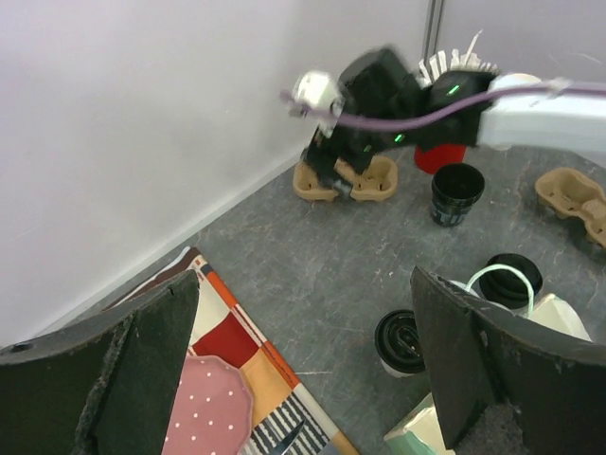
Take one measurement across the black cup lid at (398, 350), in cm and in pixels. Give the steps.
True size ≈ 8.0 cm
Edge pixels: (390, 313), (403, 371)
Size in the image = √((403 - 390)² + (371 - 313)²) = 59 px
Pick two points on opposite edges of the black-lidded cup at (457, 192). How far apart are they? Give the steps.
True size ≈ 11.4 cm
Edge pixels: (456, 223), (459, 163)
Size in the image = √((459 - 456)² + (223 - 163)²) = 60 px
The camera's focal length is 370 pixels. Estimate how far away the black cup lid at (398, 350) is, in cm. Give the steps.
Depth = focal length · true size / size in the image = 370 · 8.0 / 59 = 50.2 cm
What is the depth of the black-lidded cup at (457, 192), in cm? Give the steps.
Depth = focal length · true size / size in the image = 370 · 11.4 / 60 = 70.3 cm
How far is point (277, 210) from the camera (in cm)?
81.5
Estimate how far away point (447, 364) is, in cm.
11.1
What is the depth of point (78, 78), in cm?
51.9
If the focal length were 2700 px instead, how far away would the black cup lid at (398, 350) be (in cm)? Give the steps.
Depth = focal length · true size / size in the image = 2700 · 8.0 / 59 = 366.1 cm
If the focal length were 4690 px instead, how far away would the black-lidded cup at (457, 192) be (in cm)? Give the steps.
Depth = focal length · true size / size in the image = 4690 · 11.4 / 60 = 891.1 cm
